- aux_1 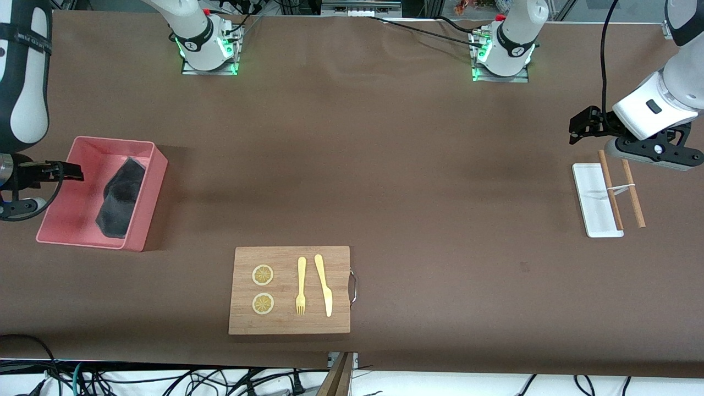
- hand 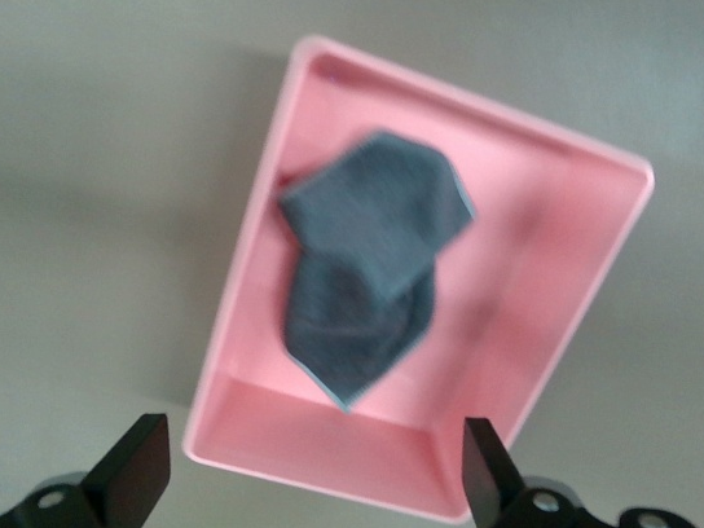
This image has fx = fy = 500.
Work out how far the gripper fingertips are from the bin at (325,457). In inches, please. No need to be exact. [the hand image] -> Measured at the fingertips, my distance to the bin at (325,457) is 12 inches.
